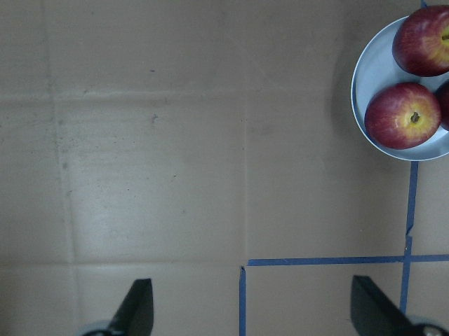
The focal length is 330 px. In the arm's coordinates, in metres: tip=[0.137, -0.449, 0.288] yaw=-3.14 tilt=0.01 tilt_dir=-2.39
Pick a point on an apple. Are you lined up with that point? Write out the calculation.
Apple: pixel (403, 115)
Spot straight below the gripper: (234, 191)
Offset right in the picture ≈ 0.189 m
Offset up in the picture ≈ 0.094 m
Picture right, in the arm's axes = (cos(yaw), sin(yaw)) = (cos(-3.14), sin(-3.14)) = (-1.000, -0.002)
Picture up, in the arm's axes = (-sin(yaw), cos(yaw)) = (0.002, -1.000)
Move = offset right · picture right + offset up · picture up = 0.189 · (-1.000, -0.002) + 0.094 · (0.002, -1.000) = (-0.189, -0.094) m
New position = tip + move = (0.137, -0.449) + (-0.189, -0.094) = (-0.052, -0.543) m
Length of the move = √((-0.189)² + (-0.094)²) = 0.211 m
Lined up (within 0.02 m)? 0.211 ≥ 0.02, so no
